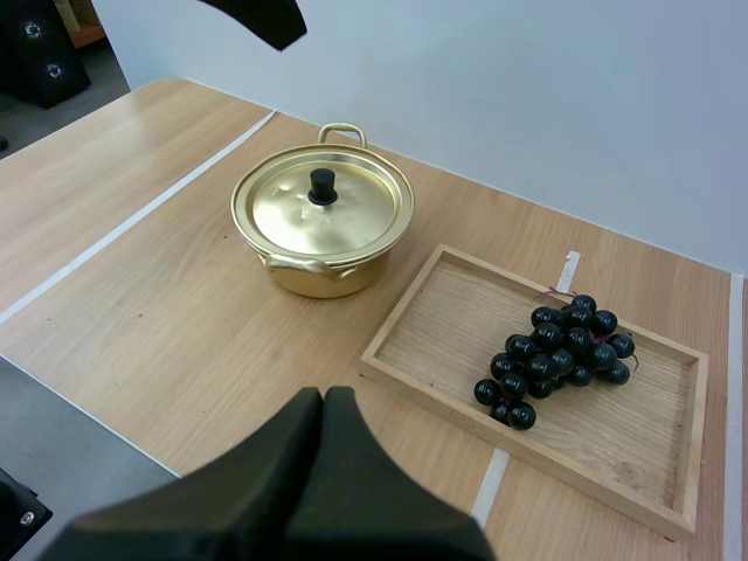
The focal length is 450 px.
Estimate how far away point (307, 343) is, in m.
0.409
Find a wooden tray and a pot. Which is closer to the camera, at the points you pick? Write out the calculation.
Wooden tray: at (620, 443), depth ≈ 35.2 cm
Pot: at (323, 210), depth ≈ 40.9 cm
Compare the depths: 35.2 < 40.9
Answer: wooden tray
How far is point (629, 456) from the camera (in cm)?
34.6
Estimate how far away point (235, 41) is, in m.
0.603
